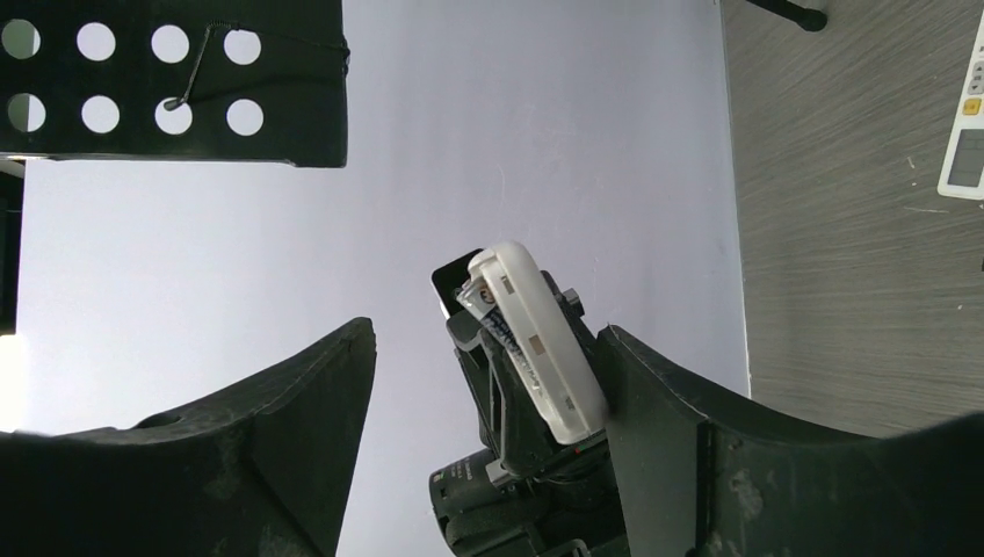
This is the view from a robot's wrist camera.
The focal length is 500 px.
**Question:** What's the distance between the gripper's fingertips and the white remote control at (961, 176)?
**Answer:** 38.6 centimeters

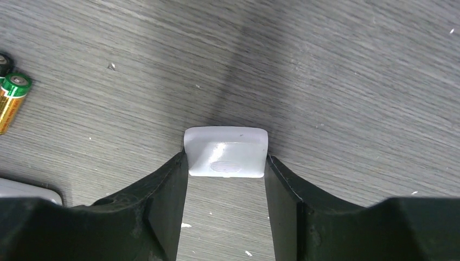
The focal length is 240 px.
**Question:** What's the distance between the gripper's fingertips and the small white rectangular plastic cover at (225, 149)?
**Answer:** 1.7 centimeters

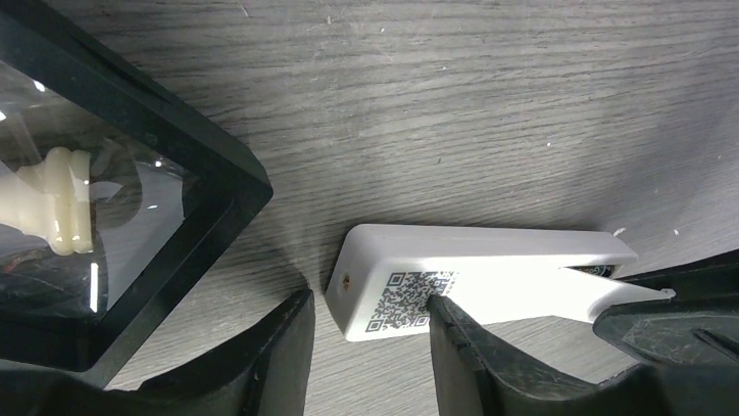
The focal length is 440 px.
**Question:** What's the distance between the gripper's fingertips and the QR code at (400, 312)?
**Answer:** 1.2 centimeters

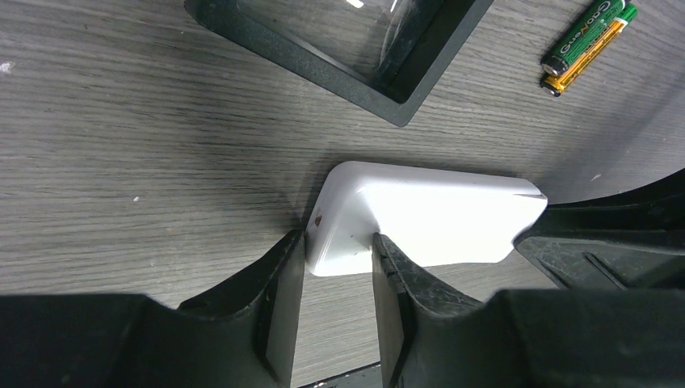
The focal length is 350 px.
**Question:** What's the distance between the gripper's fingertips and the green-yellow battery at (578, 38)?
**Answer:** 13.1 centimeters

